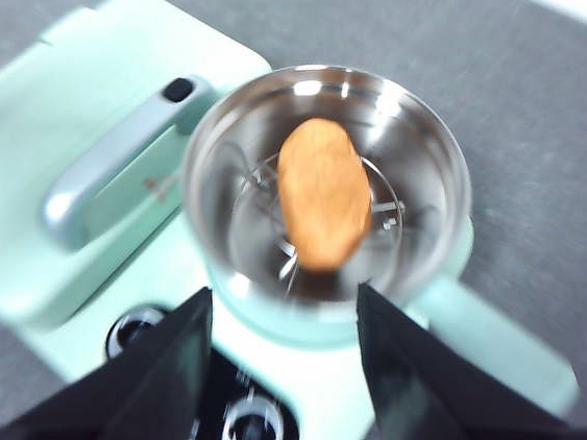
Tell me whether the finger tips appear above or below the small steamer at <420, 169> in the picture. In the picture, the finger tips are below the small steamer at <420, 169>.
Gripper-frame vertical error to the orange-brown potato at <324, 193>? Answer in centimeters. You'd move 2.0 centimeters down.
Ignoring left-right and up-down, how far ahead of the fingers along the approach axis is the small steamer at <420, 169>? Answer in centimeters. 15.0 centimeters from the fingertips.
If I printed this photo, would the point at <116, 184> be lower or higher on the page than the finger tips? The point at <116, 184> is higher in the photo.
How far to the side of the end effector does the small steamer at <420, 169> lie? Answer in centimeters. About 7.8 centimeters right.
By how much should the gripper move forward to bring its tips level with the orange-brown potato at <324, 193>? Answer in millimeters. About 126 millimeters, forward only.
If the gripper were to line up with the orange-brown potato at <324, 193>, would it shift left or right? It's right for the orange-brown potato at <324, 193>.
